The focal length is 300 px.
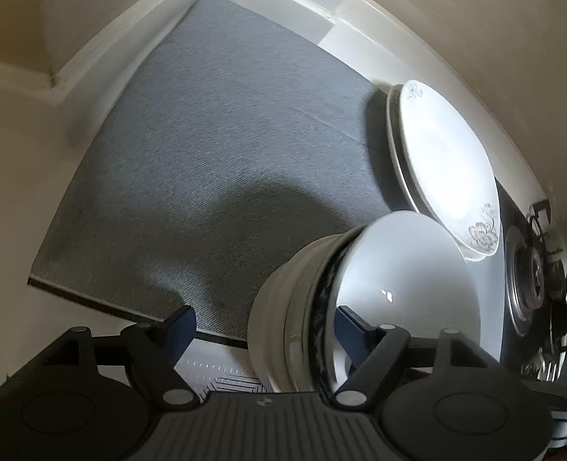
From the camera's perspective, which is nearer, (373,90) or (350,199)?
(350,199)

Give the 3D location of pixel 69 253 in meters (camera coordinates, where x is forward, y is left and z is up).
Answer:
(0.138, 0.124, -0.012)

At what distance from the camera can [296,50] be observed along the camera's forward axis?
0.257 meters

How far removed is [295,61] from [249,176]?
0.139 metres

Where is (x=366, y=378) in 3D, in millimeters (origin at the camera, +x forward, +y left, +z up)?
(67, -22, -37)

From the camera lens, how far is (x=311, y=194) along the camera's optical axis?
0.721 feet

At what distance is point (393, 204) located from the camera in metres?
0.260

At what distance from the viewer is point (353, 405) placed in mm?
57

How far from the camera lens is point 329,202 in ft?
0.742

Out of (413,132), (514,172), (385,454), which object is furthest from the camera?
(514,172)

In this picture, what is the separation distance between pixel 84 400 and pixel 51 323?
0.114m

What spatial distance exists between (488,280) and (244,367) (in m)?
0.336

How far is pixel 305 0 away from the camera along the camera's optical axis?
228 millimetres

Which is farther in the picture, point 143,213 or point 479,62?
point 479,62

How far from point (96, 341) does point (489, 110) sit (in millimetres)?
602

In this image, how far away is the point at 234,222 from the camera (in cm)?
18.8

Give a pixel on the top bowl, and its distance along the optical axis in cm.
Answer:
(406, 277), 15.9 cm

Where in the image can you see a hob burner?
[528,277]

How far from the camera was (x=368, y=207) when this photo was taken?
9.61 inches
